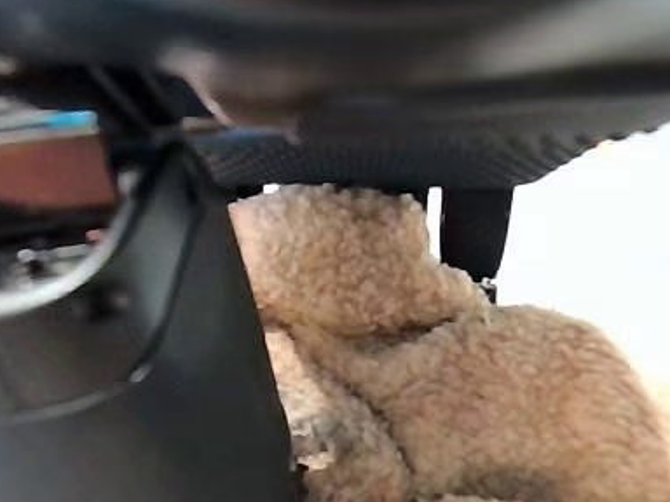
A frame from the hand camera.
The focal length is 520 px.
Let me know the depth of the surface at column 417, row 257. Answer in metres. About 0.087 metres.
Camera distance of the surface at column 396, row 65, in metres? About 0.047 metres.
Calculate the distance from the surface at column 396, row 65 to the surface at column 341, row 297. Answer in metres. About 0.047 metres.
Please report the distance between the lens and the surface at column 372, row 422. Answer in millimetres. About 81 millimetres.
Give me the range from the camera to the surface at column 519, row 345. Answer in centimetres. About 8.5 centimetres.
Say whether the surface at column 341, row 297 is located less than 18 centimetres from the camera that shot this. Yes.
